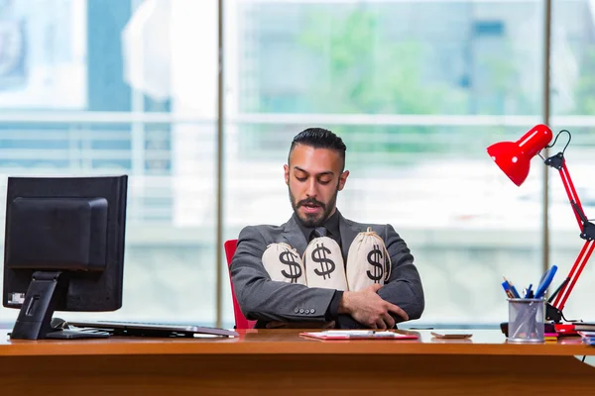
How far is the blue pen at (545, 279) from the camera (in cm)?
361.7
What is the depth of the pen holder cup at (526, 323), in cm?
355.0
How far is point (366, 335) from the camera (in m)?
3.64
